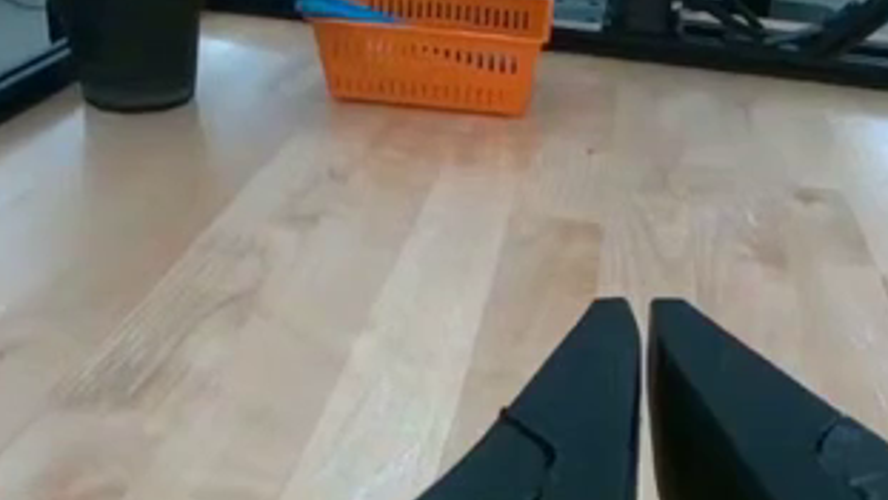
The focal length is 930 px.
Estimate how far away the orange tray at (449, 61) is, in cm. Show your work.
Real size ~ 14.2 cm
Edge pixels: (314, 33), (539, 55)
Apparent size = sqrt((539 - 314)**2 + (55 - 33)**2) = 226 px
Depth = focal length * real size / apparent size = 930 * 14.2 / 226 = 58.4 cm
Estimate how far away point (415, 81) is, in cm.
59.4
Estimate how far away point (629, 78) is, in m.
0.706
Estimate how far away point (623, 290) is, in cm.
43.0
